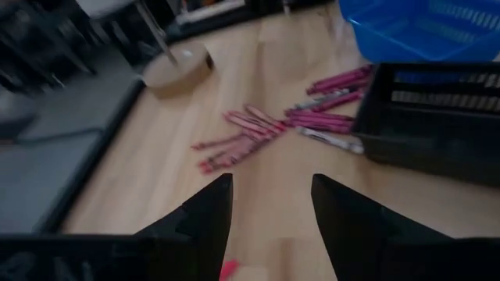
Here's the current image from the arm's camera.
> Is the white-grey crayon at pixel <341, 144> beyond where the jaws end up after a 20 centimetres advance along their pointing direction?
No
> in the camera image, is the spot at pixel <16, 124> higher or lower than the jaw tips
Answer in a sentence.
In the camera image, the spot at pixel <16, 124> appears higher than the jaw tips.
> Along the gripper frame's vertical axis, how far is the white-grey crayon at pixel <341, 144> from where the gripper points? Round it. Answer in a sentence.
Move the gripper 4 centimetres down.
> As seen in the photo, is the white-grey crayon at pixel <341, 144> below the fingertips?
No.
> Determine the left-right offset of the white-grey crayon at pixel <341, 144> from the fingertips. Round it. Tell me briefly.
Something like 9 centimetres right.
